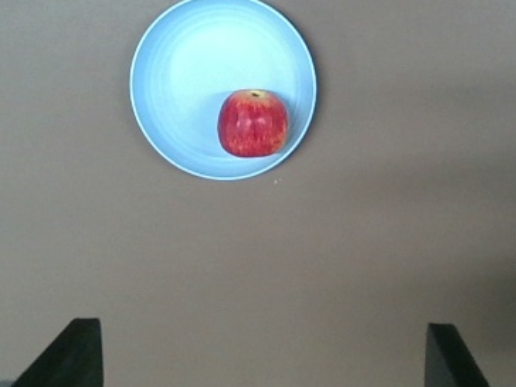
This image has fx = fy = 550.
Prompt: Is the apple positioned to the left or right of the gripper in this frame?
Response: From what I can see, left.

Prompt: How far forward, along the gripper's axis, is the apple from the tips of the jaws? No need to be exact.
Response: Around 15 inches forward.

